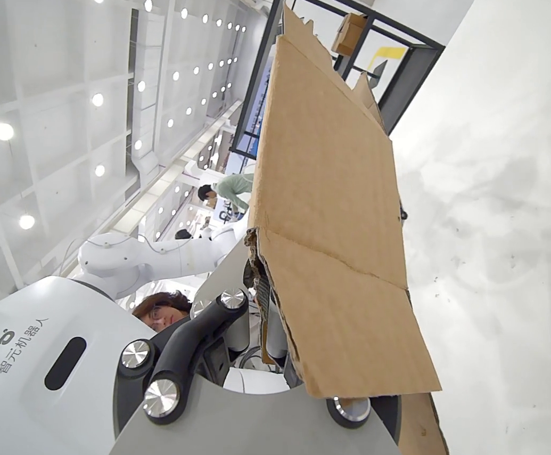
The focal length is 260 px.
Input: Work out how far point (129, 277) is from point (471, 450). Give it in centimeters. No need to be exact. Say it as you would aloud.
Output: Fifty-nine centimetres.
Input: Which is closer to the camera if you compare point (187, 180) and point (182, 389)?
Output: Point (182, 389).
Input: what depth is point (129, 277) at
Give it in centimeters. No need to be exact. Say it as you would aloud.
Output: Fifty-three centimetres.
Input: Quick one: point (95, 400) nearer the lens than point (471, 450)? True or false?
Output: False.
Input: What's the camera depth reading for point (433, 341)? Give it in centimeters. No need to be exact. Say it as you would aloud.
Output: Twenty-nine centimetres.
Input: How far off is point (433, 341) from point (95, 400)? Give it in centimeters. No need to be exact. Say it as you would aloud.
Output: Forty-three centimetres.
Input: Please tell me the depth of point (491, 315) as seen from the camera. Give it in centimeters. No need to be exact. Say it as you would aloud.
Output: Twenty-four centimetres.
